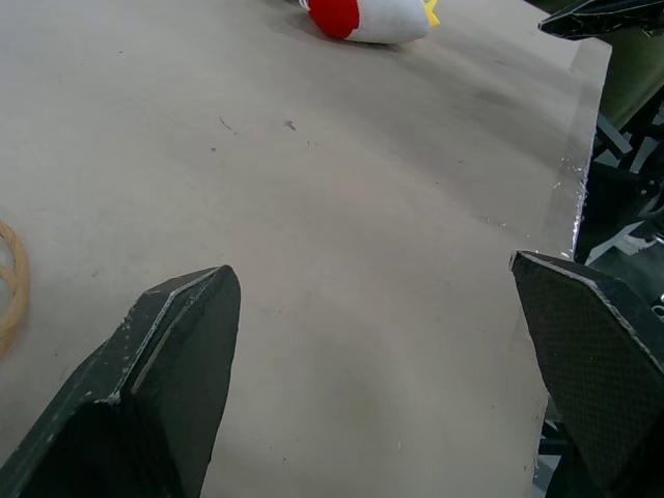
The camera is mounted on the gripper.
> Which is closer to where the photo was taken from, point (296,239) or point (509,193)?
point (296,239)
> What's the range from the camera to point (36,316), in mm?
118
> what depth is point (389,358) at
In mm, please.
140
